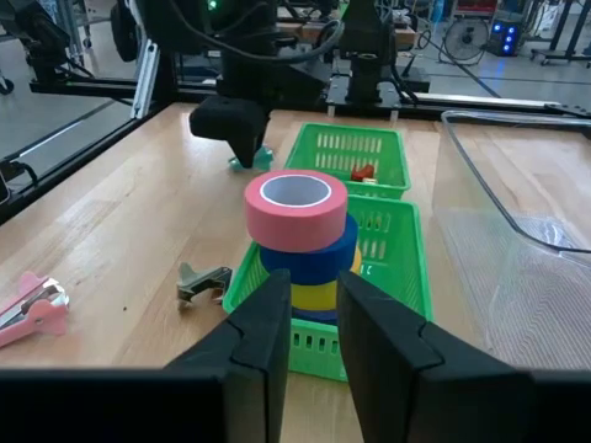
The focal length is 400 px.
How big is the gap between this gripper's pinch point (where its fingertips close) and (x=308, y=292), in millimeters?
129

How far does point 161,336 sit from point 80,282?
0.094 metres

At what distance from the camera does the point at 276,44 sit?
0.374 metres

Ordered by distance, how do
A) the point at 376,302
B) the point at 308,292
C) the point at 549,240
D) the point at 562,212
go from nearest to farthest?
1. the point at 376,302
2. the point at 308,292
3. the point at 549,240
4. the point at 562,212

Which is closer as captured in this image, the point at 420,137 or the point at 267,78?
the point at 267,78

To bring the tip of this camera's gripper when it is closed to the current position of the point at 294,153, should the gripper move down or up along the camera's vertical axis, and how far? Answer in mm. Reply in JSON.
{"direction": "up", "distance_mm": 88}

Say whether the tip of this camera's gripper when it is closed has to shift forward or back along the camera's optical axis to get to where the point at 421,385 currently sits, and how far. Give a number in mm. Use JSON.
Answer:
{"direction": "back", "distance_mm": 50}

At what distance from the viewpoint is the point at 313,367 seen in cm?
23.6

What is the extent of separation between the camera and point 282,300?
0.084 metres

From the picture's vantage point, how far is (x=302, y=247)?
0.222m

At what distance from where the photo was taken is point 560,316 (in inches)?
11.86

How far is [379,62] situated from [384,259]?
1.423 feet

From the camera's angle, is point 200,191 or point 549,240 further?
point 200,191

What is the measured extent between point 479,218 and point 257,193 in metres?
0.160

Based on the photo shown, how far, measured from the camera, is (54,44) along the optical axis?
2.411 ft

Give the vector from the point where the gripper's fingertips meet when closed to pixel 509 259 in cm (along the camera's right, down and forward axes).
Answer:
(11.9, 0.4, 12.9)

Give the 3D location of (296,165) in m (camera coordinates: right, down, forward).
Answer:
(0.000, -0.058, 0.415)

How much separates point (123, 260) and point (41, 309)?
0.086 m

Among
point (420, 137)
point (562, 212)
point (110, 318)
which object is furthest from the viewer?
point (420, 137)

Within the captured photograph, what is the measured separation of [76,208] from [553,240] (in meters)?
0.472

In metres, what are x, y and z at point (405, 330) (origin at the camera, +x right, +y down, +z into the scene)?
(0.020, 0.019, 0.072)

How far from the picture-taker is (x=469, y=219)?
0.317 m

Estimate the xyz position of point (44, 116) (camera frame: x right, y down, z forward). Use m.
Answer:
(-2.029, -0.853, 3.125)

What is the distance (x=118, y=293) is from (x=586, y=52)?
18.771 feet

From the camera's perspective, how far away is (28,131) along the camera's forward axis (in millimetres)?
2867

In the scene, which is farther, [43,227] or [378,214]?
[43,227]

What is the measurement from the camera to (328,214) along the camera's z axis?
21.7 centimetres
